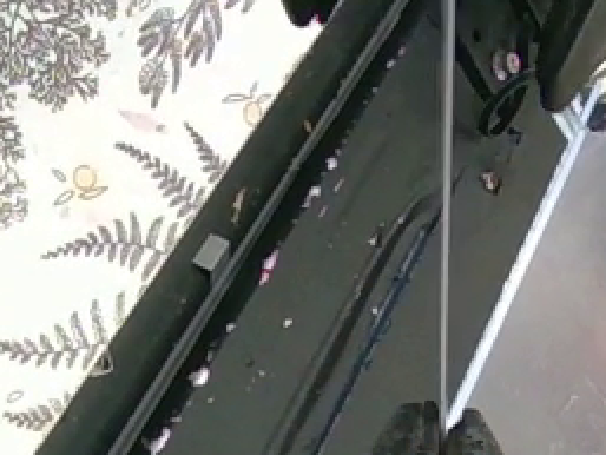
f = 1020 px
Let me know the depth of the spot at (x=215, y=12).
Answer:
The depth is 360 mm.
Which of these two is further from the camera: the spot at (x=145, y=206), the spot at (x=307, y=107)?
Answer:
The spot at (x=307, y=107) is further.
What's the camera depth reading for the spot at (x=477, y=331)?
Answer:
Looks like 451 mm.
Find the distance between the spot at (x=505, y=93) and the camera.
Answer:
Maybe 448 mm.
